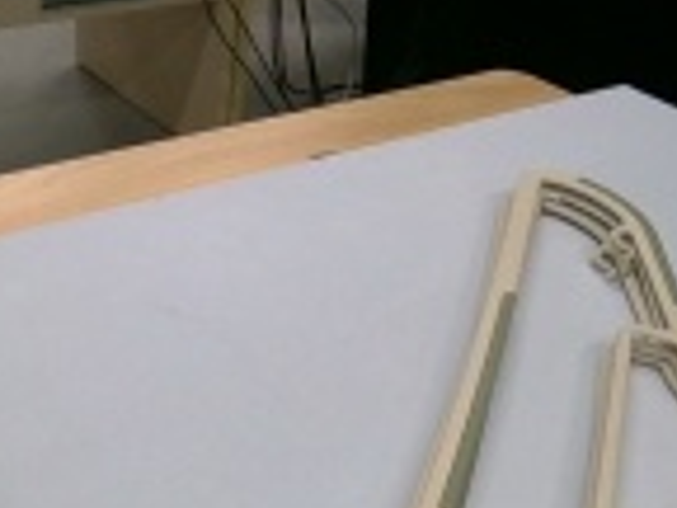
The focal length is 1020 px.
> From this vantage point, how far off is pixel (96, 425)? Answer in inches. Just the number.
14.9
> Give me the depth of pixel (152, 214). Answer in inches. Just the number.
20.6
> Who's closer to the camera, pixel (237, 176) or pixel (181, 402)?
pixel (181, 402)
> For this image, determine the depth of pixel (82, 115). Answer in inches. Just the number.
80.5
